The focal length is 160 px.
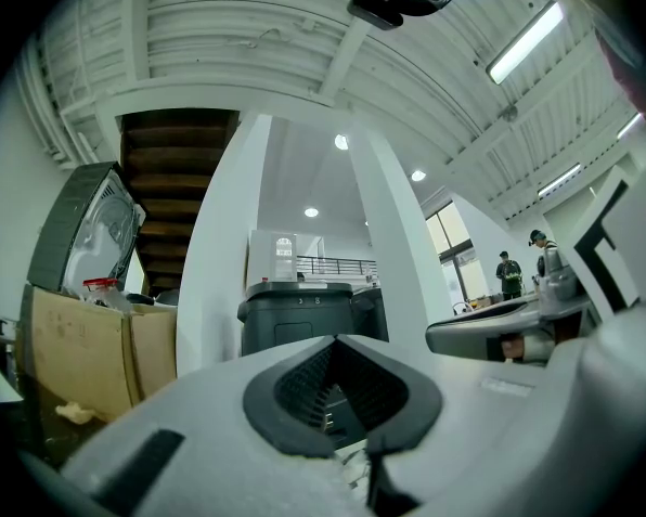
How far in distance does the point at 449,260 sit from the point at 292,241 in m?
5.837

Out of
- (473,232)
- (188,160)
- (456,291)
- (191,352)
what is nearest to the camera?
(191,352)

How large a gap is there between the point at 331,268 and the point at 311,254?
887mm

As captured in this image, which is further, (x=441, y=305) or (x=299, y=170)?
(x=299, y=170)

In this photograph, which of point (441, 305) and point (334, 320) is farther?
point (334, 320)

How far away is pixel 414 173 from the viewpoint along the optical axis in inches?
157.02

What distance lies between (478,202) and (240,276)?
12.022 ft

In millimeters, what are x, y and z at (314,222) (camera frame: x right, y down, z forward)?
(-317, -1386, 6269)

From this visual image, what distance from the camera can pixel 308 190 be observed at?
5070 millimetres

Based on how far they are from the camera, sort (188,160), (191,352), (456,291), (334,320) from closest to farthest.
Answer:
(191,352), (334,320), (188,160), (456,291)

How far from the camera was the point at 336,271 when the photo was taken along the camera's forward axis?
5.884 m

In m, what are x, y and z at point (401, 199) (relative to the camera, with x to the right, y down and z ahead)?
(0.384, -0.289, 0.732)

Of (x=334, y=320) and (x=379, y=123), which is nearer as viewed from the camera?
(x=334, y=320)

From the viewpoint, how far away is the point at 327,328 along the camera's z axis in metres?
0.701

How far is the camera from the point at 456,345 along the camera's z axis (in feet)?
0.319

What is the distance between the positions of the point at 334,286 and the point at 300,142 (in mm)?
4443

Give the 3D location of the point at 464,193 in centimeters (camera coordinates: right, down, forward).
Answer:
(212.7, -99.2, 190.6)

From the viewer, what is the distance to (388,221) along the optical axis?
74.7cm

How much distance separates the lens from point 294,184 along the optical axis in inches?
191.24

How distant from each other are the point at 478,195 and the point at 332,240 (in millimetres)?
4943

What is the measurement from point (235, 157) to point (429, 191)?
19.362 ft

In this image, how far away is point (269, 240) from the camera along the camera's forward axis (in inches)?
70.84

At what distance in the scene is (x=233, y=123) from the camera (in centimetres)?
108.6
